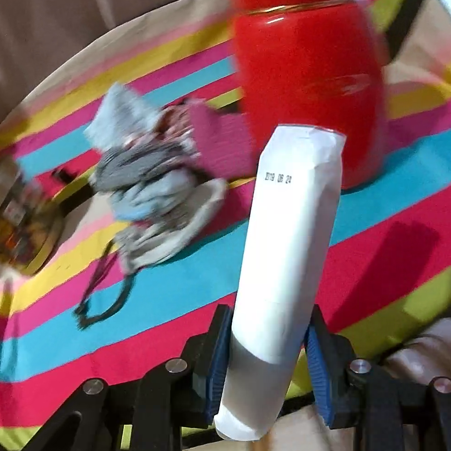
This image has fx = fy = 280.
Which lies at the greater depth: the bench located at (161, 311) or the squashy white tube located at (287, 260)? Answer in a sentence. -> I'd go with the bench.
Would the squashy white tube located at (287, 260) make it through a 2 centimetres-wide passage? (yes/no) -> no
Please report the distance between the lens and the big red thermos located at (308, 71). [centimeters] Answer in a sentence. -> I'd estimate 17.3 centimetres.
